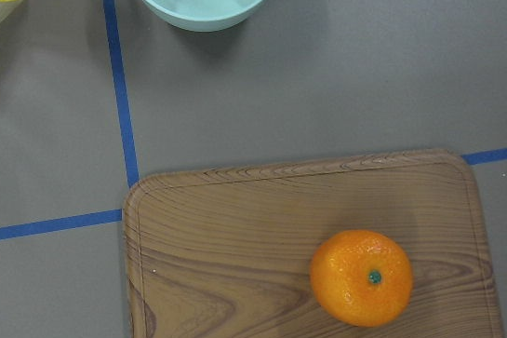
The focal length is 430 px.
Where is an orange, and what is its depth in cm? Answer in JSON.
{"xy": [362, 277], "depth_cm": 30.2}
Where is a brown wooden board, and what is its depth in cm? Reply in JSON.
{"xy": [237, 325], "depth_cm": 33.9}
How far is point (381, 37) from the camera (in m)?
0.40
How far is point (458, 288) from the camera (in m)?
0.35
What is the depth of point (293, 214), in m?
0.36
